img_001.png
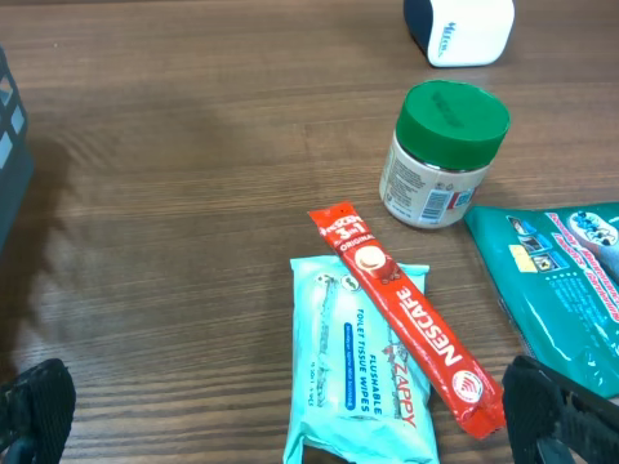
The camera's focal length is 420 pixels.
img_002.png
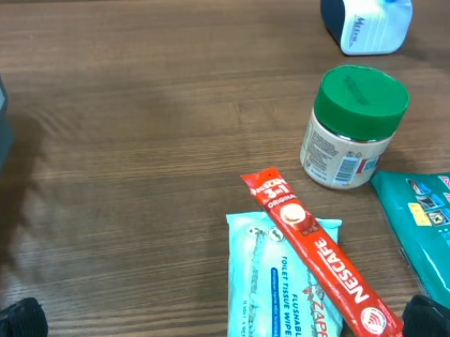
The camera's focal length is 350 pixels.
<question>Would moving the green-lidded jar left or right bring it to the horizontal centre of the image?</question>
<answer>Left</answer>
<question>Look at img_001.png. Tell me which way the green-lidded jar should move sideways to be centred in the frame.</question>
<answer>Left</answer>
